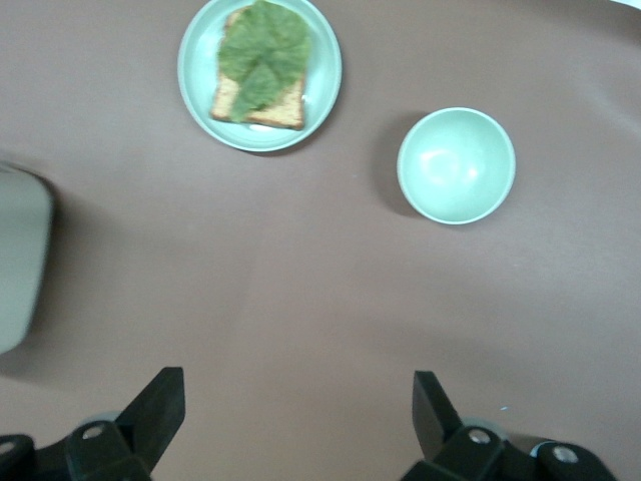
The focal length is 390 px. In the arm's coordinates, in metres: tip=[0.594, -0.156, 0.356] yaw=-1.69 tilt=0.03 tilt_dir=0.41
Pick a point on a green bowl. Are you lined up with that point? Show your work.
Green bowl: at (457, 164)
Going straight down, the gripper lands at: (320, 274)
Offset right in the image ≈ 0.179 m
Offset up in the image ≈ 0.139 m
Image right, in the arm's axes = (cos(yaw), sin(yaw)) = (cos(-1.69), sin(-1.69)) = (-0.119, -0.993)
Image up, in the arm's axes = (-sin(yaw), cos(yaw)) = (0.993, -0.119)
Move = offset right × image right + offset up × image up = 0.179 × (-0.119, -0.993) + 0.139 × (0.993, -0.119) = (0.117, -0.194) m
Goal = tip + move = (0.594, -0.156) + (0.117, -0.194) = (0.711, -0.350) m
Distance to move = √(0.117² + (-0.194)²) = 0.227 m
Lined up (within 0.02 m)? 0.227 ≥ 0.02, so no
